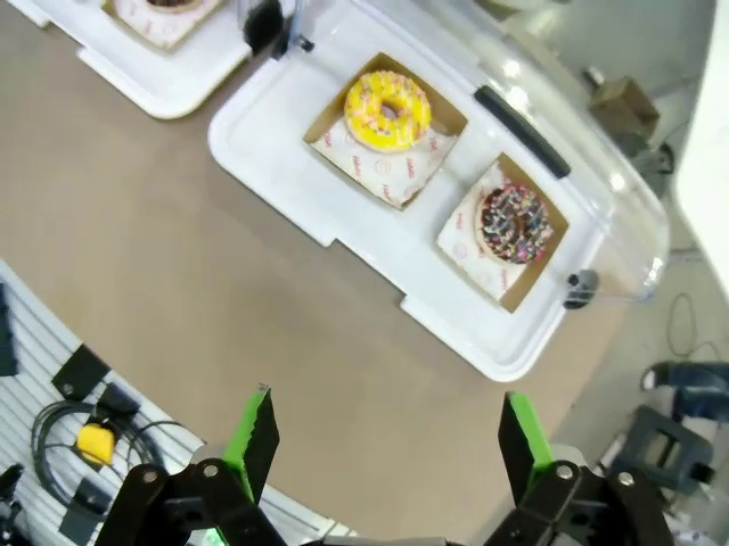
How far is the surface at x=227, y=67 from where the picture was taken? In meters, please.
0.39 meters.
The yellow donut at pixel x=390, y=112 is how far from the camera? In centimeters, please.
43 centimeters.
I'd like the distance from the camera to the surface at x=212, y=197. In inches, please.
16 inches.
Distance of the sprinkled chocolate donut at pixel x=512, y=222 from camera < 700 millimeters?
Yep.
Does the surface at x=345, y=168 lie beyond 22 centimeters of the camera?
Yep.
